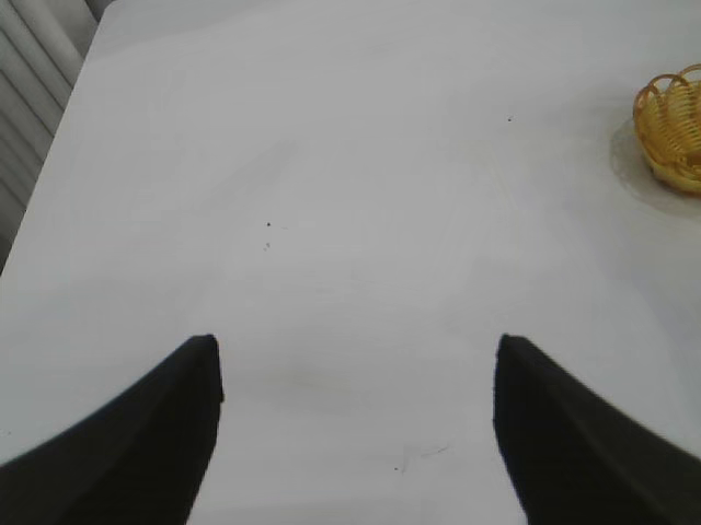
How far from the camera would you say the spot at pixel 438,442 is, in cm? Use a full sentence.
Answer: Looking through the camera, the spot at pixel 438,442 is about 33.6 centimetres away.
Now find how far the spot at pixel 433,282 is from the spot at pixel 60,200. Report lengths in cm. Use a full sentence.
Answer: Measured point to point, the spot at pixel 60,200 and the spot at pixel 433,282 are 30.5 centimetres apart.
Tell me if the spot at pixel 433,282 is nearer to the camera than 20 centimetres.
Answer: Nope.
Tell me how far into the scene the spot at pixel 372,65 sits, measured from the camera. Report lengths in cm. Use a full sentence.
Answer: Measured from the camera, the spot at pixel 372,65 is 53.7 centimetres away.
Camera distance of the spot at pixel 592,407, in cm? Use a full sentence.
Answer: Relative to the camera, the spot at pixel 592,407 sits at a depth of 8.9 centimetres.
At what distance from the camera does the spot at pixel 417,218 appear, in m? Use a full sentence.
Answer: Looking through the camera, the spot at pixel 417,218 is about 0.431 metres away.
